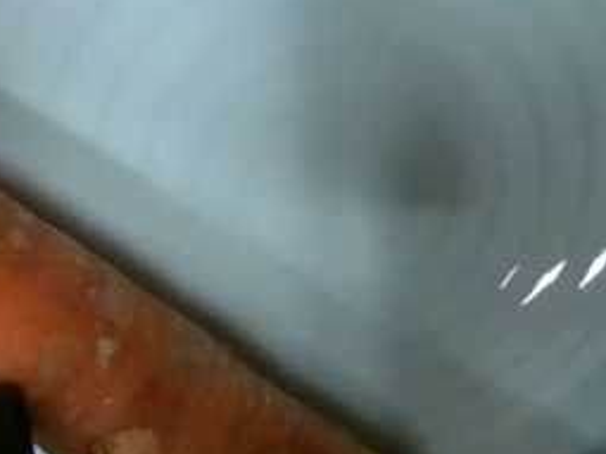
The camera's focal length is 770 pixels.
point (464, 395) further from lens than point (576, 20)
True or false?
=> True.
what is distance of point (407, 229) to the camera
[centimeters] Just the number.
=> 12.2
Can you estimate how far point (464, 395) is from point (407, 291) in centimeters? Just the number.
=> 2.6
